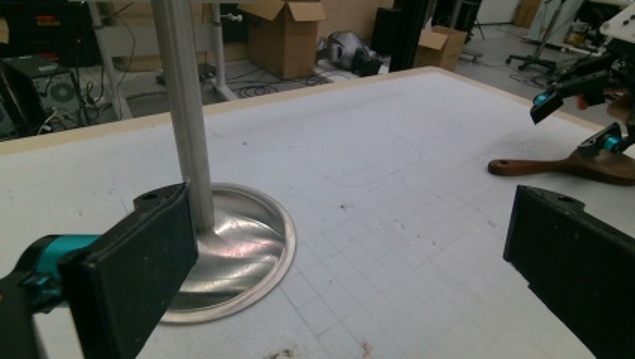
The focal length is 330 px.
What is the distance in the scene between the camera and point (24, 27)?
194.5 centimetres

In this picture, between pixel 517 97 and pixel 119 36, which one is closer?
pixel 517 97

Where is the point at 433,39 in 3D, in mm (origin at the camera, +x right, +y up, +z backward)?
(896, 1086, -2507)

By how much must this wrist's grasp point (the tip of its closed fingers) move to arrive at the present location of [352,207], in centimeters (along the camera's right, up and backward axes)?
(2.4, -2.0, -20.5)

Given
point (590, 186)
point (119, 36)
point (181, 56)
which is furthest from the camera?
point (119, 36)

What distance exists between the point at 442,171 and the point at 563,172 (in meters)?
0.169

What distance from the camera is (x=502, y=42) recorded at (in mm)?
4253

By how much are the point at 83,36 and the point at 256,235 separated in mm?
2531

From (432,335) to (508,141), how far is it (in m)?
0.363

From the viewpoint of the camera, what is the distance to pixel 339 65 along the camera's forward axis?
8.389ft

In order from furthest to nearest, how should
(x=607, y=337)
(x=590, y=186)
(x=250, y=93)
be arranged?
(x=250, y=93), (x=590, y=186), (x=607, y=337)

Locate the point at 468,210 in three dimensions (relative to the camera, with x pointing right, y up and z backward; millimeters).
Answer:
(154, -31, -332)

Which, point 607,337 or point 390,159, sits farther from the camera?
point 390,159

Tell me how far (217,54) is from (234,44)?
2.237ft

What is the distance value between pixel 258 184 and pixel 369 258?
137 millimetres

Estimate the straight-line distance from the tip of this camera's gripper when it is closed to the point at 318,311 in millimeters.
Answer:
140

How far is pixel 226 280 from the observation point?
0.235 meters

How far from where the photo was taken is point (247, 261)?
0.251m

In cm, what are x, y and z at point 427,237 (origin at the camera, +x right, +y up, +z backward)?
(9.9, -5.2, -29.4)

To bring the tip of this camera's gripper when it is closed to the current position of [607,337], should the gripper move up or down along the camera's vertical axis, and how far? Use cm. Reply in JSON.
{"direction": "down", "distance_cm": 2.3}

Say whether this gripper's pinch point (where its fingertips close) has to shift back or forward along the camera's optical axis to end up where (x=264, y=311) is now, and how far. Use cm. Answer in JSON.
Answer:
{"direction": "forward", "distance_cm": 10.7}

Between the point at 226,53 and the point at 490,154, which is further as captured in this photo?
the point at 226,53

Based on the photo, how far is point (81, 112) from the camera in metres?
1.422

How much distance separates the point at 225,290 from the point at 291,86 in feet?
7.138

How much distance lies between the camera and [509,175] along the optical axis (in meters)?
0.391

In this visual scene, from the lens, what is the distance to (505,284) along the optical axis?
0.845ft

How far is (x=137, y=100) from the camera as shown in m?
1.908
